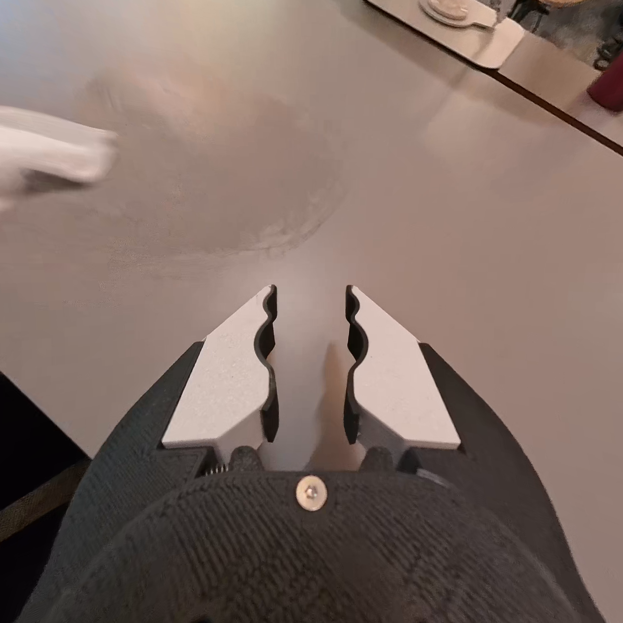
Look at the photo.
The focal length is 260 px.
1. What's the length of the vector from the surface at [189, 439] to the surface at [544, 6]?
2302 mm
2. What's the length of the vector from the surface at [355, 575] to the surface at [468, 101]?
461 mm
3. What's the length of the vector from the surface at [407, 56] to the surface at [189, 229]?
376 mm
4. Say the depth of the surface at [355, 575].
41 mm
